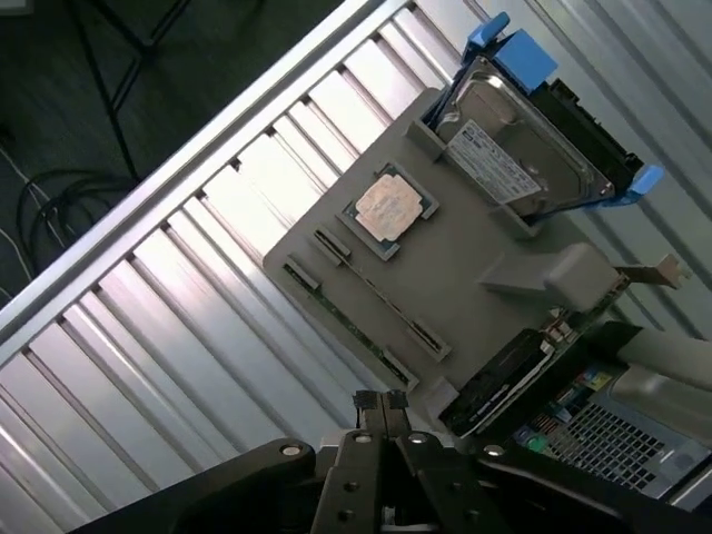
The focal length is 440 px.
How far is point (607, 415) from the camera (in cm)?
29.7
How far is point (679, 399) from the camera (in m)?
0.260
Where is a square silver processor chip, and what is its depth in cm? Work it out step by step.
Position in the image: (389, 208)
Edges: (367, 230), (411, 186)
Apparent size = √((411 - 367)² + (230 - 186)²) = 62 px
Actual size ≈ 4.9 cm
Depth = focal length × actual size / apparent size = 440 × 4.9 / 62 = 34.8 cm
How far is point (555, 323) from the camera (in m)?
0.316
